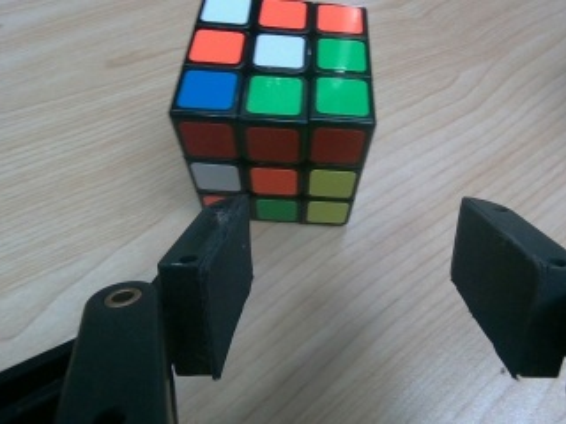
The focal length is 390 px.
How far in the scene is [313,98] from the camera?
106 mm

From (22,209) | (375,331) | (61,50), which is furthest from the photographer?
(61,50)

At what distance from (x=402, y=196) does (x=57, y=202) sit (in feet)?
0.447

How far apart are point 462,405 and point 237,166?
10.4 centimetres

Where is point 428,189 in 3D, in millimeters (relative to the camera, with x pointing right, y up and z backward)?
(62, 9, -158)

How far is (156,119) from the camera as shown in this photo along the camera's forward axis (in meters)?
0.177

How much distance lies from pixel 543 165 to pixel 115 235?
0.606 ft

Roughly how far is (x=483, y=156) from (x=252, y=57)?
11.6 centimetres

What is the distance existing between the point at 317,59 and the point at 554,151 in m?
0.132

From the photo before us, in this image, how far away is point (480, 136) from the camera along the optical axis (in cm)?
17.3

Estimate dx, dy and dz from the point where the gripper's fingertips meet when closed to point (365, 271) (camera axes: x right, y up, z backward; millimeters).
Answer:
(11, -14, -28)

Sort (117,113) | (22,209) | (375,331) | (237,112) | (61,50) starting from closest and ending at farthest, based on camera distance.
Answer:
1. (237,112)
2. (375,331)
3. (22,209)
4. (117,113)
5. (61,50)

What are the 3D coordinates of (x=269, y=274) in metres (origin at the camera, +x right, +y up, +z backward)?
(-0.004, -0.023, -0.140)

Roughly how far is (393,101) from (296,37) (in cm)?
8.3

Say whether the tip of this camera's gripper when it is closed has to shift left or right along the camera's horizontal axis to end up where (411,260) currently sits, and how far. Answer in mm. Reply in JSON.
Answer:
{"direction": "right", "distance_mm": 29}

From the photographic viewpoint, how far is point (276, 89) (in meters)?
0.107

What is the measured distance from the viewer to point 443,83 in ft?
0.627

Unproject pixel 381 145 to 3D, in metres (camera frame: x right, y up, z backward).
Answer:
(0.045, 0.030, -0.170)

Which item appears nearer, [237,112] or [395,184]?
[237,112]

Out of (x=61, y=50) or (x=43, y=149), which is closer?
(x=43, y=149)

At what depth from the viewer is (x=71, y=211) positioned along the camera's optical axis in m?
0.154

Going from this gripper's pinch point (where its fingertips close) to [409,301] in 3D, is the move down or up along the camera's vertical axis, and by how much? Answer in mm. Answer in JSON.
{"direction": "down", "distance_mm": 25}

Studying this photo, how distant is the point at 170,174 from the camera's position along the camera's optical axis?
0.162 metres

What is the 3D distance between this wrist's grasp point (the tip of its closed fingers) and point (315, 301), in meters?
0.034

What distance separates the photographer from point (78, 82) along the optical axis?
0.188m

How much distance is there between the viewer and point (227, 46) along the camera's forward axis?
0.379ft

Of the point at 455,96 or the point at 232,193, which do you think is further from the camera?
the point at 455,96
